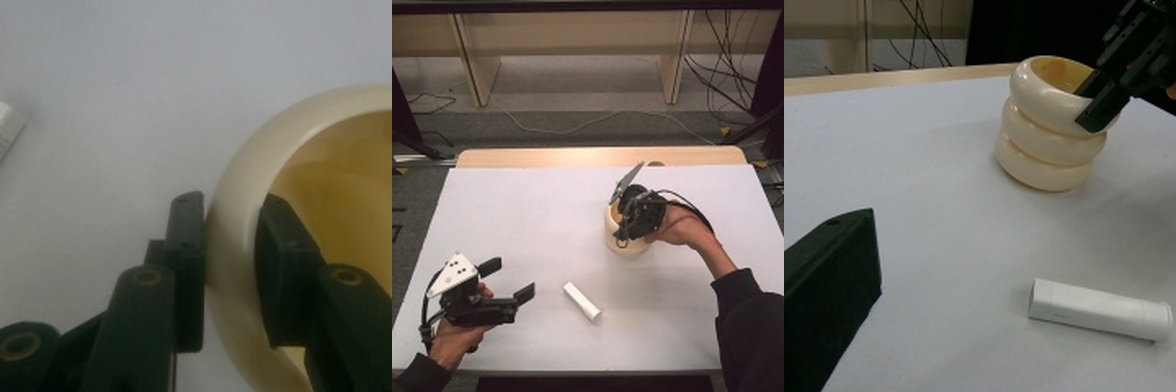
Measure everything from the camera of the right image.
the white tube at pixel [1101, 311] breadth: 25 mm
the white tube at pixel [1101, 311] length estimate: 90 mm
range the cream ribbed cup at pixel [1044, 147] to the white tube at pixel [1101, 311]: 147 mm
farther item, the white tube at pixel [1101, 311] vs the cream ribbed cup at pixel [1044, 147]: The cream ribbed cup
